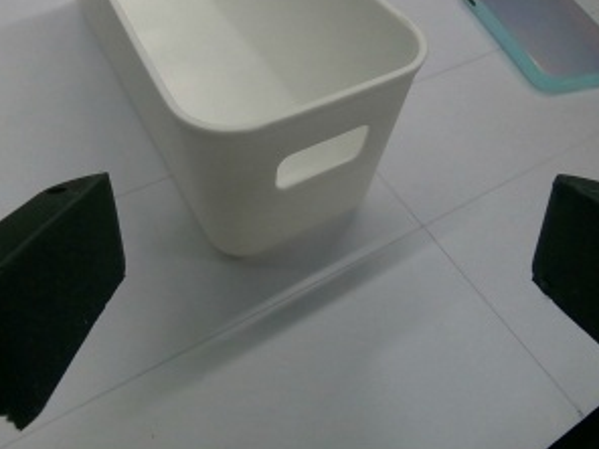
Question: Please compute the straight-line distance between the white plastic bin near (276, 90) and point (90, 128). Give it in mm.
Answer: approx. 113 mm

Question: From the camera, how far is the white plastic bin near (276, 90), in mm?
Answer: approx. 277 mm

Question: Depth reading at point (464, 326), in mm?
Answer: approx. 202 mm

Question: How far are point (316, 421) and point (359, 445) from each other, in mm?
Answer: approx. 19 mm

